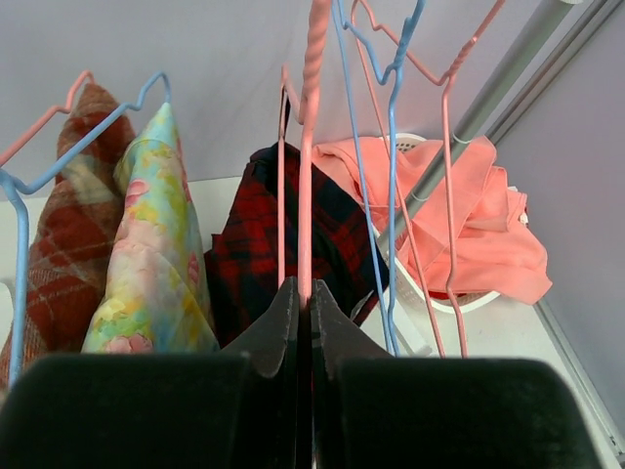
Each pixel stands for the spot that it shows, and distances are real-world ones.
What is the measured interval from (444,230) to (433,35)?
12.04 inches

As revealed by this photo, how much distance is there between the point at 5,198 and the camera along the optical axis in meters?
0.618

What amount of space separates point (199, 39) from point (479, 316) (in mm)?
637

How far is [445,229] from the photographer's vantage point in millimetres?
651

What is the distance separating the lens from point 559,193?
73.2 centimetres

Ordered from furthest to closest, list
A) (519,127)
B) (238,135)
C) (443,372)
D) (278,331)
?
1. (519,127)
2. (238,135)
3. (278,331)
4. (443,372)

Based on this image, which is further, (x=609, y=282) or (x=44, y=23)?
(x=609, y=282)

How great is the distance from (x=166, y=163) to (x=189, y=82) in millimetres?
257

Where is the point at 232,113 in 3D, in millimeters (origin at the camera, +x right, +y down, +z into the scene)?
(-127, -194, 593)

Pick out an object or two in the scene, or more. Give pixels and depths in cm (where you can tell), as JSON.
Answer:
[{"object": "pink hanger", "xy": [309, 147]}, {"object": "white basket", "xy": [415, 293], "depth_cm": 61.3}]

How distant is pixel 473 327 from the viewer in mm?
686

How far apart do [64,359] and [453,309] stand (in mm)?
622

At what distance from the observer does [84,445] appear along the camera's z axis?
0.029m

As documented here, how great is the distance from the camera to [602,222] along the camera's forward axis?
2.186 ft

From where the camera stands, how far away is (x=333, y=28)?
506 millimetres

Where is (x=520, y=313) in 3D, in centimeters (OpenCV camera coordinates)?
(39.4, 14.4, 72.2)

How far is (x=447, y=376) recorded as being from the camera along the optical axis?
0.107ft

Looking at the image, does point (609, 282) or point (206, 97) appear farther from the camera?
point (609, 282)
